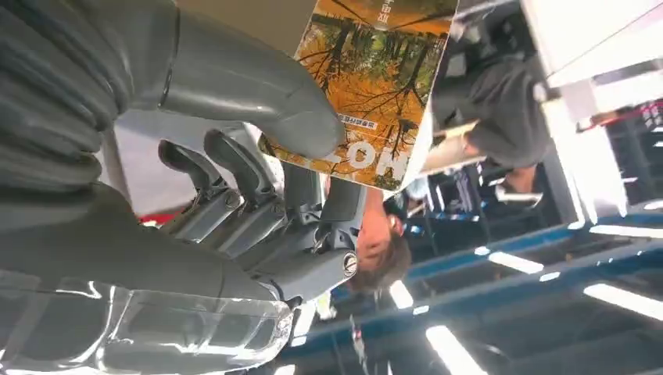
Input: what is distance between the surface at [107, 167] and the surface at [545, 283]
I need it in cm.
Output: Around 428.3 centimeters, point to point.
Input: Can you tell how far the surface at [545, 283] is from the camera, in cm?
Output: Looks like 376.8 centimeters.
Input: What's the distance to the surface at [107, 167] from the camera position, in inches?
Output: The surface at [107, 167] sits about 75.4 inches away.
